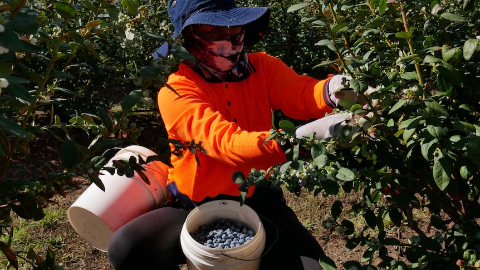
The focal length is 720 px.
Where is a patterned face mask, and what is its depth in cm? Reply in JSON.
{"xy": [219, 55], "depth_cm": 192.8}
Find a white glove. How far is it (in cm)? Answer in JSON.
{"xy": [336, 126], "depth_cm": 150.8}
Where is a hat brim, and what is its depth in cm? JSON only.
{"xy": [229, 20], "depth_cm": 185.4}
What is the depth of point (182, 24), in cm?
193.3
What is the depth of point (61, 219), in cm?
265.8
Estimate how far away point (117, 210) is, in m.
2.060
